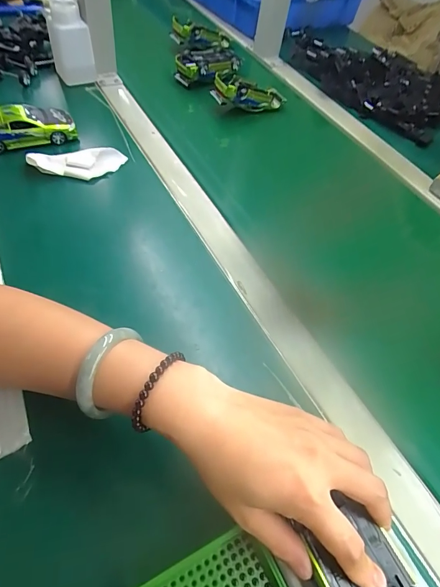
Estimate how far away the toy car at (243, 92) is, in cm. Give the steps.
Endpoints: (214, 77), (286, 101)
Physical size ≈ 12.6 cm
Size in pixels = √((286 − 214)² + (101 − 77)²) = 76 px
Focal length ≈ 360 px
Distance = focal length × physical size / size in pixels = 360 × 12.6 / 76 = 59.7 cm
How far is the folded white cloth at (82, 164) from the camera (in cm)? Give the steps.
Endpoints: (31, 166), (127, 158)
Physical size ≈ 12.6 cm
Size in pixels = √((127 − 31)² + (166 − 158)²) = 96 px
Distance = focal length × physical size / size in pixels = 360 × 12.6 / 96 = 47.2 cm
